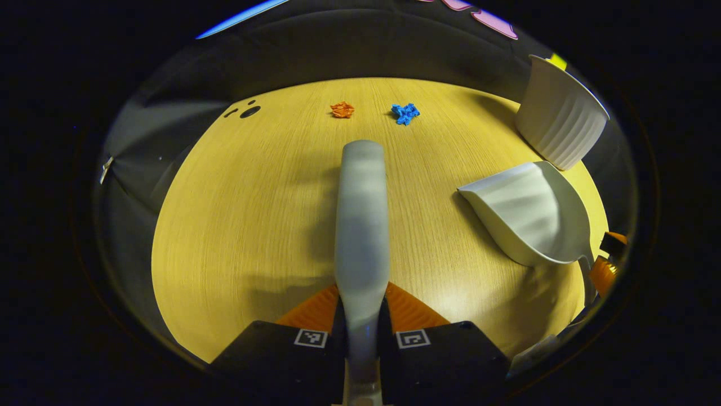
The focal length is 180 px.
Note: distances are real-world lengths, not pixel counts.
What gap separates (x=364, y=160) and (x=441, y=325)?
0.468 feet

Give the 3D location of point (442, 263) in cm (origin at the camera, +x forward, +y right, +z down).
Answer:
(15.4, 7.9, 6.2)

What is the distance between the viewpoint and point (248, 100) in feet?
1.178

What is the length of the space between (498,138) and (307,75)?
0.490 meters

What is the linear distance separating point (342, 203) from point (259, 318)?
0.531 ft

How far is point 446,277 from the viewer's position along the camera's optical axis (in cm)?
14.6

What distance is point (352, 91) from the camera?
1.039 ft

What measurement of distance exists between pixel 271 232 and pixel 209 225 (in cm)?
11.1

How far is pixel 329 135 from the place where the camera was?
244 mm

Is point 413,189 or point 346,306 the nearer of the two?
point 346,306

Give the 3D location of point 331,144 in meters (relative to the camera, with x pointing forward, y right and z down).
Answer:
(0.235, -0.040, -0.098)

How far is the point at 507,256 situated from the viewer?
0.481 feet

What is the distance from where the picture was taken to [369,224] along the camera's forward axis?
11.8cm

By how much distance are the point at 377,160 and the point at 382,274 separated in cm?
10.0

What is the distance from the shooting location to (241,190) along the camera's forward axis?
0.676 ft

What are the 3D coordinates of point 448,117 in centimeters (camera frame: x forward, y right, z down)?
(26.1, 15.9, -18.4)

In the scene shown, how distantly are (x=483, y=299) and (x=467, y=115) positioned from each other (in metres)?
0.350

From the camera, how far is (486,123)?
10.06 inches

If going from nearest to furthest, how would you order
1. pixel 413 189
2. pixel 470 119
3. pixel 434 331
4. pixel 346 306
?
1. pixel 434 331
2. pixel 346 306
3. pixel 413 189
4. pixel 470 119

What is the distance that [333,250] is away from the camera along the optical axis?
0.166 m

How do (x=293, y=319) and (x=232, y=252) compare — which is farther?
(x=232, y=252)

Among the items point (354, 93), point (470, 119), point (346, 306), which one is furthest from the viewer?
point (354, 93)

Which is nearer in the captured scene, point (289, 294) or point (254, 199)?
point (289, 294)
